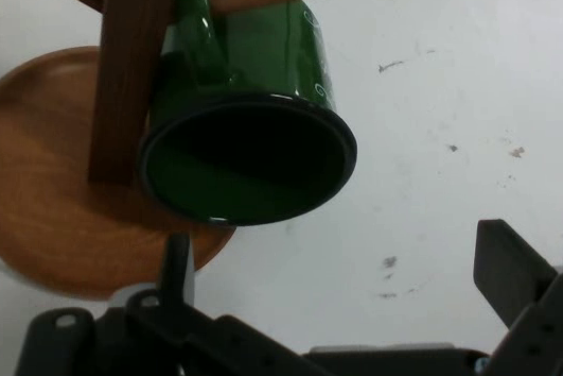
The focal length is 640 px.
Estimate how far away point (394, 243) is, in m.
0.380
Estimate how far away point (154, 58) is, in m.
0.240
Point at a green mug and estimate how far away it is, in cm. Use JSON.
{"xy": [248, 144], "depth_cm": 31.4}
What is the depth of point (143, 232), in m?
0.321
